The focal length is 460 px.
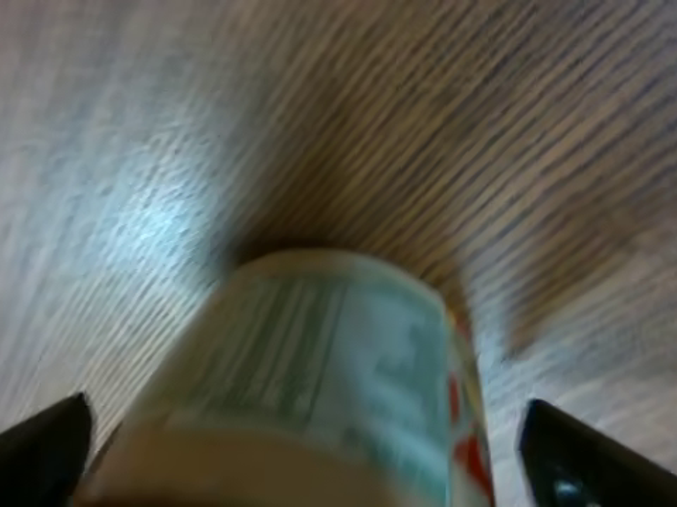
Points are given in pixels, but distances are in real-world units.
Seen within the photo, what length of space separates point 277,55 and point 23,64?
0.06 m

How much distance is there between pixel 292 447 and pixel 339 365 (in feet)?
0.05

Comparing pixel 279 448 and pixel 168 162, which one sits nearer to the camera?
pixel 279 448

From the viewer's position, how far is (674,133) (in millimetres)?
79

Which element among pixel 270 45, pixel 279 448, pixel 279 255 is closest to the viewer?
pixel 279 448

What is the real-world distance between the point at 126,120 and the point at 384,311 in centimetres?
6.7

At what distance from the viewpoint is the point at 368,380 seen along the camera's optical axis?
7.2 centimetres

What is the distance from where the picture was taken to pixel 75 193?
106 millimetres

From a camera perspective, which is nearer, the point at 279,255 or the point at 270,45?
the point at 270,45

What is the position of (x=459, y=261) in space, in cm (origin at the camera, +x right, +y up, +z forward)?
(2.5, -0.2, 9.8)

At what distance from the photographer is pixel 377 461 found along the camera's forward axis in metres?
0.06

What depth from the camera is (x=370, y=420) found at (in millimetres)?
66

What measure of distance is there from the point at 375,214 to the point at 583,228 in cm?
3.9

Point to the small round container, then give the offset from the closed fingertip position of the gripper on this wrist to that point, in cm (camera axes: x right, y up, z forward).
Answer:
(325, 368), offset (0.5, 1.7, -2.3)

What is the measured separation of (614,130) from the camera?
0.08 metres

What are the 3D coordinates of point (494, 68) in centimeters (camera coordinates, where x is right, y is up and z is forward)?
(2.6, 3.1, 7.9)

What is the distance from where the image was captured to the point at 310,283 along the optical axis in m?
0.09

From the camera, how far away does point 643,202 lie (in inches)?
3.38
